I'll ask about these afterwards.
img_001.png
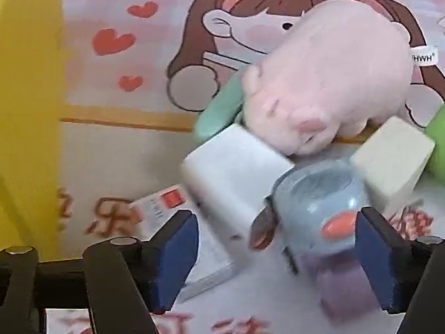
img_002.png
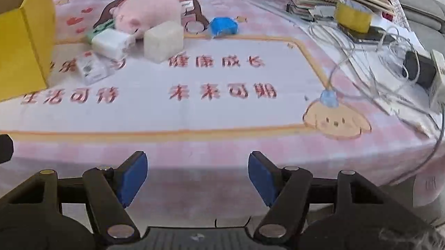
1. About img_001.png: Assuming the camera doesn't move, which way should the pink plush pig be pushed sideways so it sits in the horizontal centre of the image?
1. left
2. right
1
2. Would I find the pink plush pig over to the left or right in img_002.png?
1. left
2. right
1
